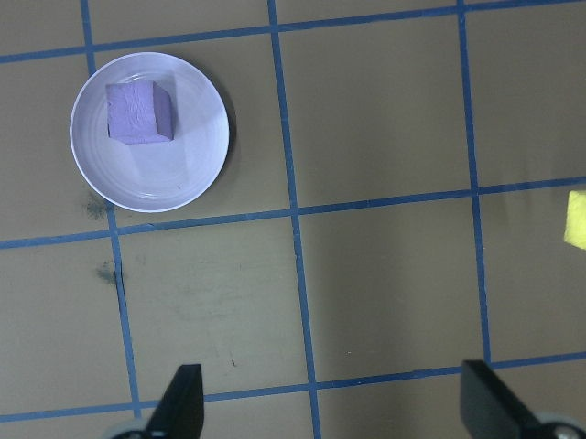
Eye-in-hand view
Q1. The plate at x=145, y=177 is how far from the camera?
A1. 549 mm

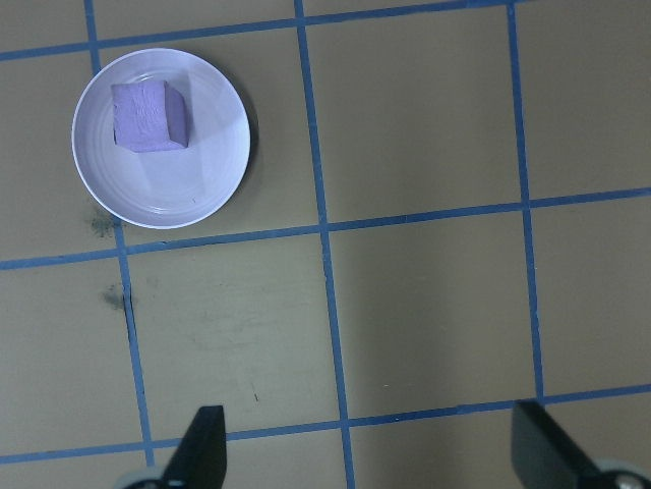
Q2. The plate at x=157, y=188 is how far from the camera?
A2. 545 mm

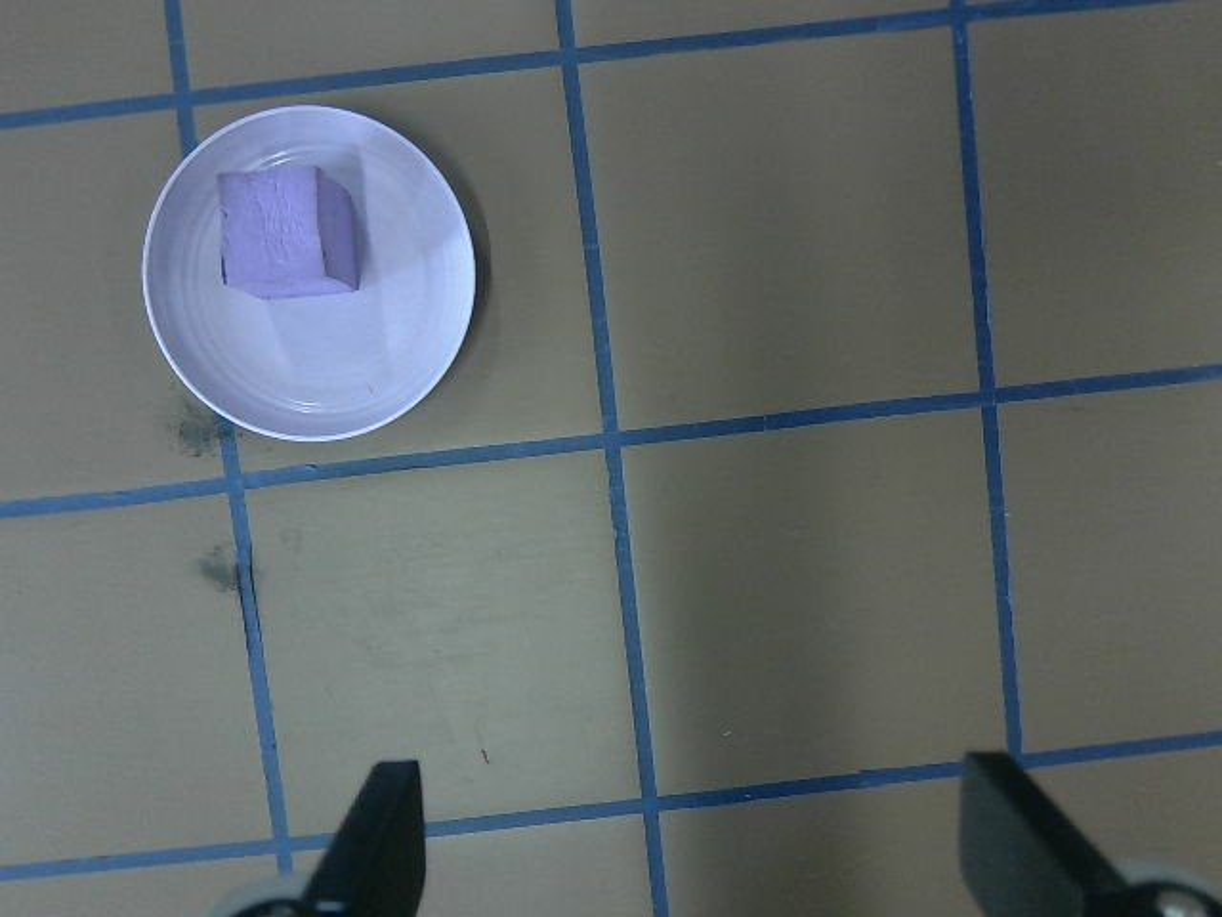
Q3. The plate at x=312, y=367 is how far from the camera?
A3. 548 mm

